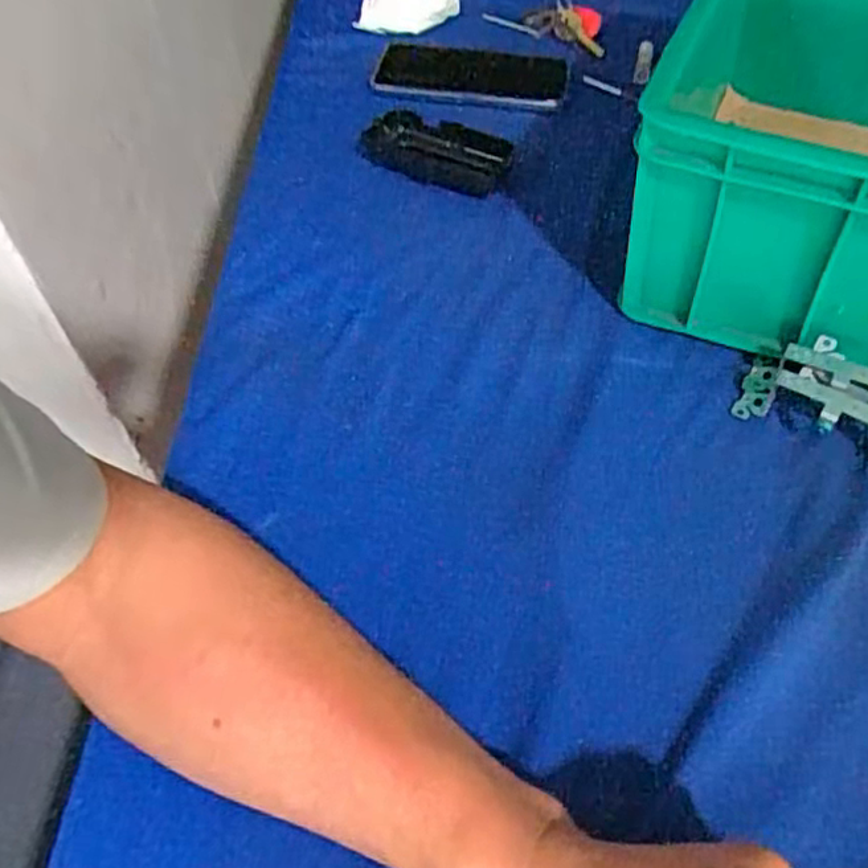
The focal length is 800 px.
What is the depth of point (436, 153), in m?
0.606
